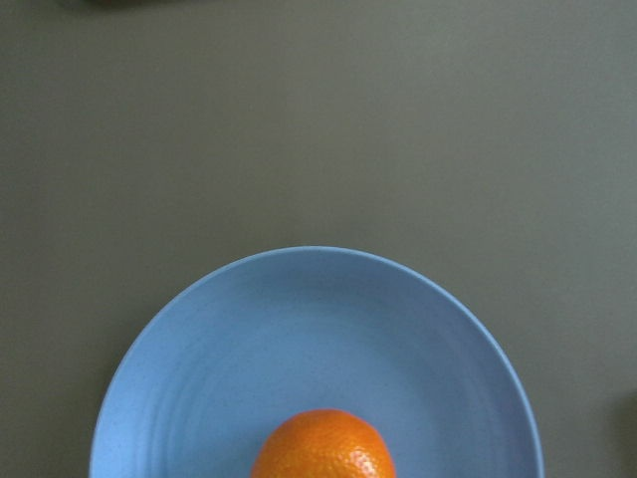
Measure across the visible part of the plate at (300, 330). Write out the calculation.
Real size ≈ 20.4 cm
Edges: (121, 362), (510, 362)
Size in the image = 510 - 121 = 389 px
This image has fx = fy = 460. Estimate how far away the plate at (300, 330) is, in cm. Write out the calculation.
Depth = focal length · real size / size in the image = 460 · 20.4 / 389 = 24.1 cm
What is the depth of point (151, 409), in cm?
25.8
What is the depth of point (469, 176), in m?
0.279
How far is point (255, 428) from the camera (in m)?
0.262
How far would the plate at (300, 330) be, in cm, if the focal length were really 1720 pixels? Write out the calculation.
Depth = focal length · real size / size in the image = 1720 · 20.4 / 389 = 90.2 cm
